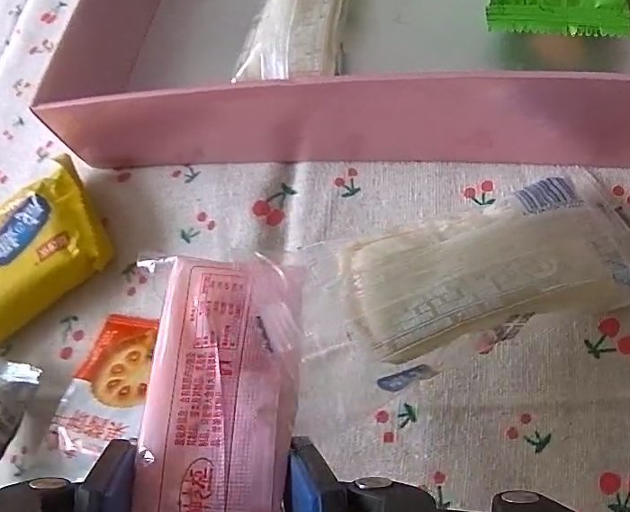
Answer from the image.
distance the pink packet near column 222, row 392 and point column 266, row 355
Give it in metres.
0.012
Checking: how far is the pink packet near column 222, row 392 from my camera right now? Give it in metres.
0.132
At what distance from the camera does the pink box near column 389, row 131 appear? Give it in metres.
0.221
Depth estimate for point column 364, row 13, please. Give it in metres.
0.277
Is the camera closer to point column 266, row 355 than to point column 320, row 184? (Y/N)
Y
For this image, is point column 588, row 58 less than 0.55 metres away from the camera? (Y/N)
Y
